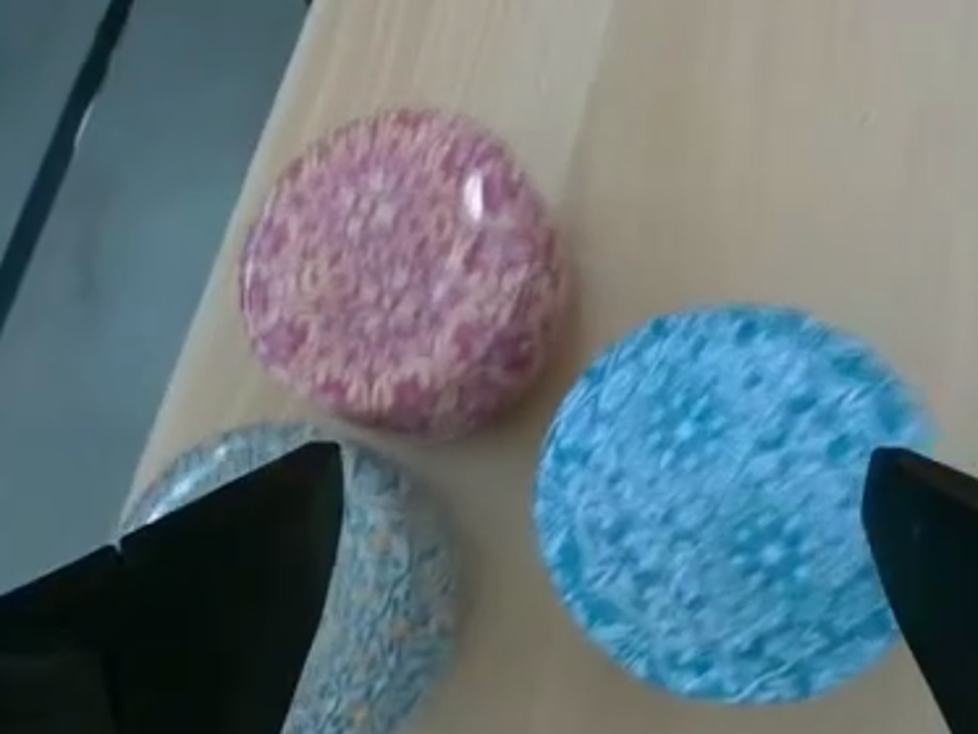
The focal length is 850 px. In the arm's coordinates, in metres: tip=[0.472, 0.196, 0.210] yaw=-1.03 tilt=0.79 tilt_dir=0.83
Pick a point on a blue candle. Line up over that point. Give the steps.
Blue candle: at (727, 496)
Going straight down, the gripper lands at: (635, 519)
Gap right in the picture ≈ 0.015 m
Gap up in the picture ≈ 0.003 m
Picture right, in the arm's axes = (cos(yaw), sin(yaw)) = (cos(-1.03), sin(-1.03)) = (0.515, -0.857)
Picture up, in the arm's axes = (-sin(yaw), cos(yaw)) = (0.857, 0.515)
Move = gap right × picture right + gap up × picture up = 0.015 × (0.515, -0.857) + 0.003 × (0.857, 0.515) = (0.010, -0.011) m
Target = tip + move = (0.472, 0.196) + (0.010, -0.011) = (0.482, 0.185) m
Distance to move = √(0.010² + (-0.011)²) = 0.015 m
Lined up to begin with (within 0.02 m)? 0.015 < 0.02, so yes
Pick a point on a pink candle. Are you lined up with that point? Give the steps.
Pink candle: at (397, 268)
Going straight down, the gripper lands at: (635, 519)
Gap right in the picture ≈ -0.042 m
Gap up in the picture ≈ 0.049 m
Picture right, in the arm's axes = (cos(yaw), sin(yaw)) = (cos(-1.03), sin(-1.03)) = (0.515, -0.857)
Picture up, in the arm's axes = (-sin(yaw), cos(yaw)) = (0.857, 0.515)
Move = gap right × picture right + gap up × picture up = -0.042 × (0.515, -0.857) + 0.049 × (0.857, 0.515) = (0.020, 0.061) m
Target = tip + move = (0.472, 0.196) + (0.020, 0.061) = (0.492, 0.257) m
Distance to move = √(0.020² + 0.061²) = 0.064 m
Lined up (within 0.02 m)? 0.064 ≥ 0.02, so no
